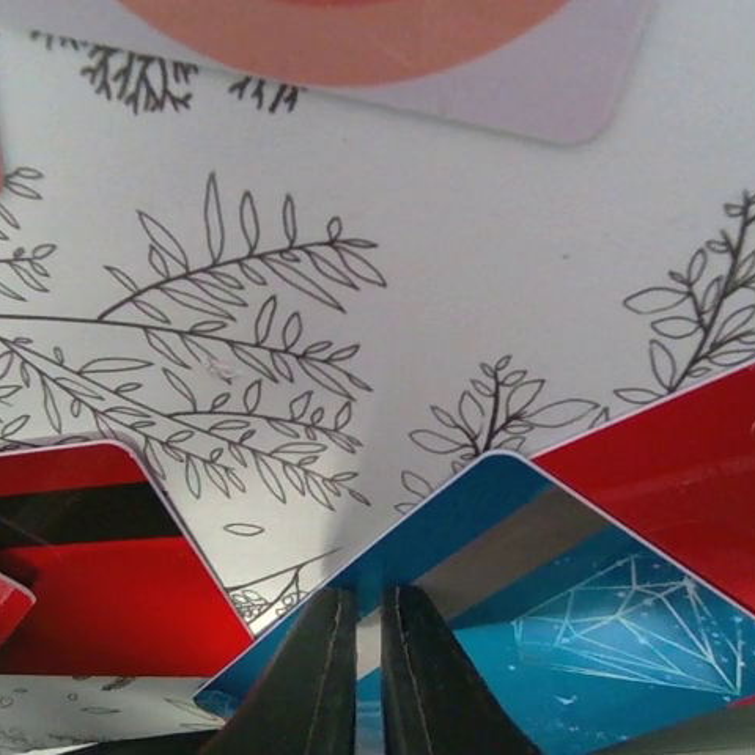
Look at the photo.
To set a cup at the far right of the pair in the image, next to which object should it go, the red card at pixel (58, 511) or the blue card at pixel (614, 648)?
A: the red card B: the blue card
=> B
If the blue card at pixel (614, 648) and the red card at pixel (58, 511) were packed in a box in reverse order from how the photo shows them, which side would the blue card at pixel (614, 648) be on, right or left?
A: left B: right
=> A
